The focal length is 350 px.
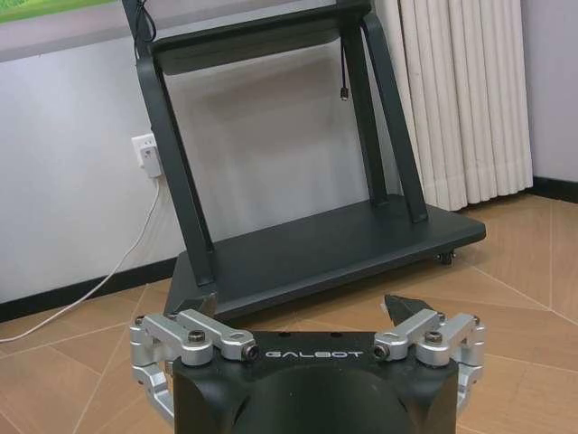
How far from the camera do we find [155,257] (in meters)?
1.102

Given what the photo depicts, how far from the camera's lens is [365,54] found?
0.943 m

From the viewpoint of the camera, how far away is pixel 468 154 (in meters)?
1.016

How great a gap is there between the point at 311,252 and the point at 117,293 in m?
0.650

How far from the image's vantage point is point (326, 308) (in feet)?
2.451

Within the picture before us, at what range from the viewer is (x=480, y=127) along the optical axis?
99.9 centimetres

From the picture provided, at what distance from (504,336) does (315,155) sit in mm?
716

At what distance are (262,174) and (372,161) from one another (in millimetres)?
331

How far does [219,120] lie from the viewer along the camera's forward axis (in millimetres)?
1031

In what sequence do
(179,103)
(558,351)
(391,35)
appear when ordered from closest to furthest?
1. (558,351)
2. (391,35)
3. (179,103)

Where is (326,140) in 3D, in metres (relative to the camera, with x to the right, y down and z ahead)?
(0.130, -0.244, 1.096)

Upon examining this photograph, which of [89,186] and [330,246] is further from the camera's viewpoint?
[89,186]

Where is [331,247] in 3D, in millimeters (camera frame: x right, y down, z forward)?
(111, 65, 832)

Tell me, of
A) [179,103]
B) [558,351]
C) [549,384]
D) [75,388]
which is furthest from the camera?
[179,103]

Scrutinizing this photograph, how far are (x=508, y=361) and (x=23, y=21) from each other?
1.284 meters

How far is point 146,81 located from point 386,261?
621 mm

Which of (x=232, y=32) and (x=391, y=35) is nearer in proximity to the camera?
(x=232, y=32)

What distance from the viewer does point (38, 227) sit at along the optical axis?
1.027 metres

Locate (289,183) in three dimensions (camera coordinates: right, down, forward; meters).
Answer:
(0.015, -0.111, 1.109)

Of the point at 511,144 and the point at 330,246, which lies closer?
the point at 330,246

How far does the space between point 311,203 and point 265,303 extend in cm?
51.6

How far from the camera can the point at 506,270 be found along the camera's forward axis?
28.71 inches

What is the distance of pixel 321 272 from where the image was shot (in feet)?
2.361
